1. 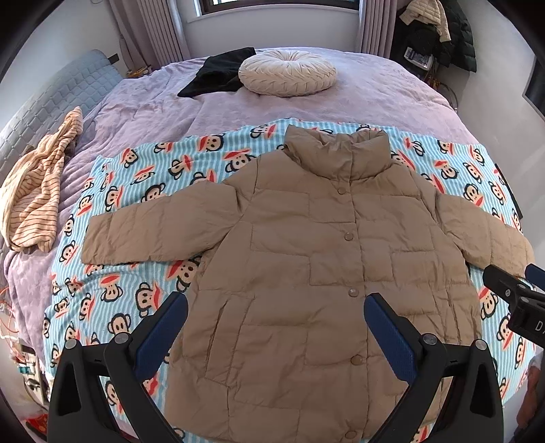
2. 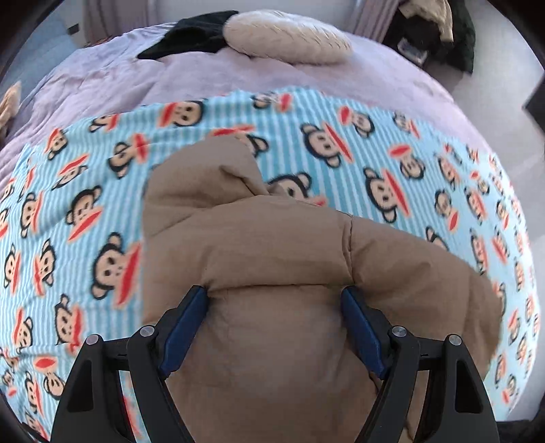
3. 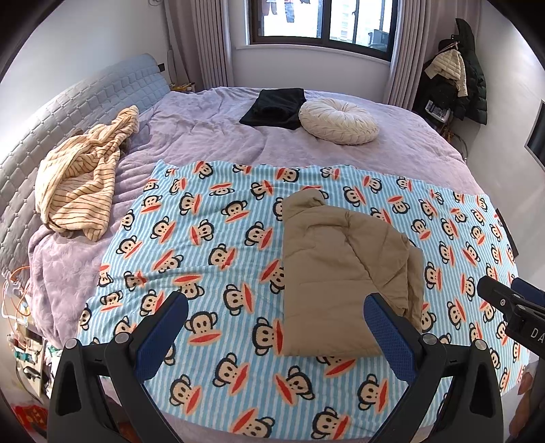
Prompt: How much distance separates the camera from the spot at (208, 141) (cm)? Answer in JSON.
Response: {"estimate_cm": 85.1}

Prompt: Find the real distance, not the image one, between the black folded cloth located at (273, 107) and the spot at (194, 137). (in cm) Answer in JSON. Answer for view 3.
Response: {"estimate_cm": 39.9}

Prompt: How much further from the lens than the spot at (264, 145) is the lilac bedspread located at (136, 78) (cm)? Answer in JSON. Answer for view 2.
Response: {"estimate_cm": 7.2}

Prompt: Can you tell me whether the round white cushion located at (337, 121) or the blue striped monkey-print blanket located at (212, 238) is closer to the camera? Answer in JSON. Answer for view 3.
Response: {"estimate": "blue striped monkey-print blanket"}

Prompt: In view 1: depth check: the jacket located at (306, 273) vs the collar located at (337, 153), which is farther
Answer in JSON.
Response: {"estimate": "collar"}

